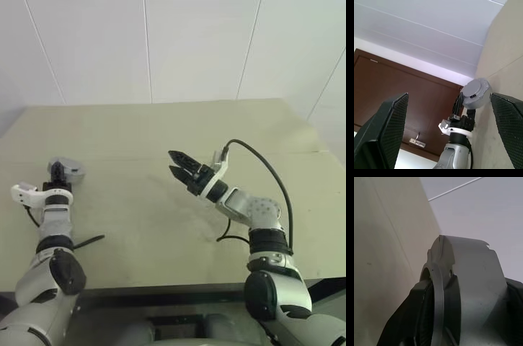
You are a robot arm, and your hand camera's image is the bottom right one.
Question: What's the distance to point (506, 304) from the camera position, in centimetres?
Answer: 7.4cm

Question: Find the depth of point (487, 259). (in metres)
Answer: 0.088m

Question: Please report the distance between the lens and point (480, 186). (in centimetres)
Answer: 51.4cm

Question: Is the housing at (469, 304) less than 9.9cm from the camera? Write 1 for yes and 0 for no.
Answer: 1

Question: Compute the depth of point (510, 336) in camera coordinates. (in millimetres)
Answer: 73mm

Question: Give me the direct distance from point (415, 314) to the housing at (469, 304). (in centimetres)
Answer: 2.2cm

